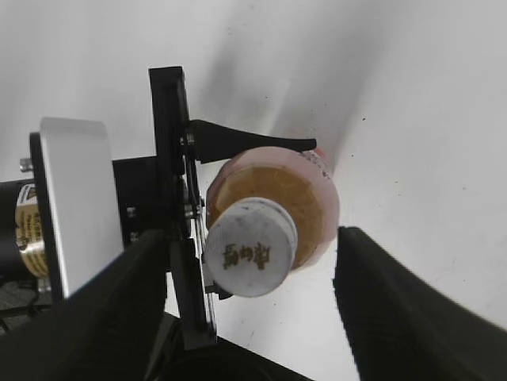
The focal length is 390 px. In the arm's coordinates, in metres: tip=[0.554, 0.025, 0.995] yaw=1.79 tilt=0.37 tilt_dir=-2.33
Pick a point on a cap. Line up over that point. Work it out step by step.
Cap: at (249, 245)
Where the gripper would land: (251, 257)
Offset right in the picture: about 0.003 m
Offset up in the picture: about 0.010 m
Picture right, in the arm's axes = (cos(yaw), sin(yaw)) = (cos(1.79), sin(1.79)) = (-0.217, 0.976)
Picture up, in the arm's axes = (-sin(yaw), cos(yaw)) = (-0.976, -0.217)
Move = offset right * picture right + offset up * picture up = 0.003 * (-0.217, 0.976) + 0.010 * (-0.976, -0.217) = (-0.010, 0.001) m
Target = tip + move = (0.554, 0.025) + (-0.010, 0.001) = (0.544, 0.026) m
Distance to move = sqrt((-0.010)^2 + 0.001^2) = 0.010 m
Lined up before moving (within 0.02 m)? 0.010 < 0.02, so yes
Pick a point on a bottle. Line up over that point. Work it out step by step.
Bottle: at (305, 195)
Where the gripper would land: (251, 257)
Offset right in the picture: about 0.016 m
Offset up in the picture: about 0.016 m
Picture right, in the arm's axes = (cos(yaw), sin(yaw)) = (cos(1.79), sin(1.79)) = (-0.217, 0.976)
Picture up, in the arm's axes = (-sin(yaw), cos(yaw)) = (-0.976, -0.217)
Move = offset right * picture right + offset up * picture up = 0.016 * (-0.217, 0.976) + 0.016 * (-0.976, -0.217) = (-0.019, 0.012) m
Target = tip + move = (0.554, 0.025) + (-0.019, 0.012) = (0.535, 0.037) m
Distance to move = sqrt((-0.019)^2 + 0.012^2) = 0.022 m
Lined up before moving (within 0.02 m)? 0.022 >= 0.02, so no
